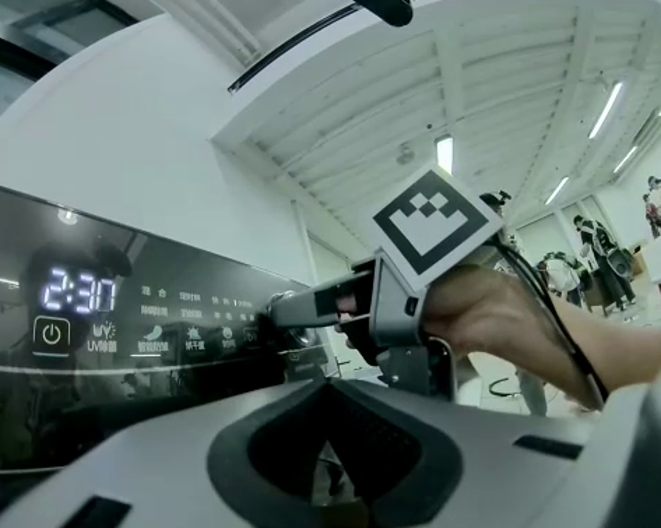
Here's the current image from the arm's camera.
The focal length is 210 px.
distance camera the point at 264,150 The point at 264,150 lies at roughly 189.0cm from the camera.
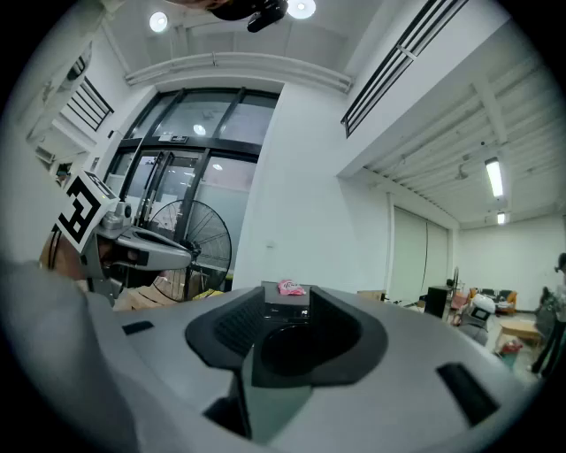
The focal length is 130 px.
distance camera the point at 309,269 The point at 309,269 lies at roughly 164.4cm from the camera.
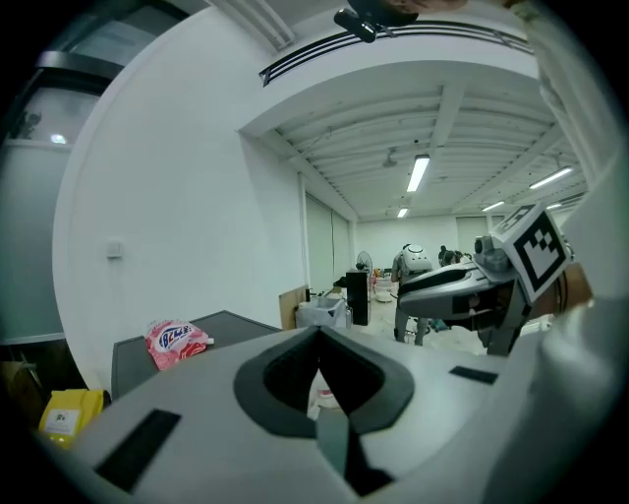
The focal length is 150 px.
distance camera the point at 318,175 The point at 318,175 lies at roughly 253.6cm from the camera.
